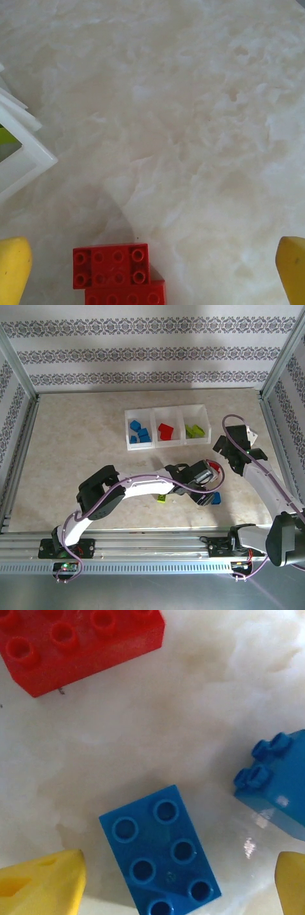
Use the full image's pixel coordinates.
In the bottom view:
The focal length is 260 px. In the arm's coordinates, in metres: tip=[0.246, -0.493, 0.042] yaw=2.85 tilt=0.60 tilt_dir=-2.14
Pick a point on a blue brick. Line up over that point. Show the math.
Blue brick: at (160, 862)
Where the gripper would land: (179, 861)
Error right in the picture ~ -0.007 m
Error up in the picture ~ 0.000 m
Picture right, in the arm's axes = (cos(yaw), sin(yaw)) = (cos(2.85), sin(2.85)) = (-0.958, 0.287)
Picture up, in the arm's axes = (-sin(yaw), cos(yaw)) = (-0.287, -0.958)
Move = error right * picture right + error up * picture up = -0.007 * (-0.958, 0.287) + 0.000 * (-0.287, -0.958) = (0.007, -0.002) m
New position = tip + move = (0.246, -0.493) + (0.007, -0.002) = (0.253, -0.495) m
Distance to move = sqrt(0.007**2 + (-0.002)**2) = 0.007 m
Lined up already (within 0.02 m)? 0.007 < 0.02, so yes
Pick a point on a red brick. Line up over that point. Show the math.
Red brick: at (71, 643)
Where the gripper would land: (179, 861)
Error right in the picture ~ -0.042 m
Error up in the picture ~ 0.080 m
Picture right, in the arm's axes = (cos(yaw), sin(yaw)) = (cos(2.85), sin(2.85)) = (-0.958, 0.287)
Picture up, in the arm's axes = (-sin(yaw), cos(yaw)) = (-0.287, -0.958)
Move = error right * picture right + error up * picture up = -0.042 * (-0.958, 0.287) + 0.080 * (-0.287, -0.958) = (0.017, -0.089) m
New position = tip + move = (0.246, -0.493) + (0.017, -0.089) = (0.263, -0.582) m
Distance to move = sqrt(0.017**2 + (-0.089)**2) = 0.091 m
Lined up already (within 0.02 m)? 0.091 >= 0.02, so no
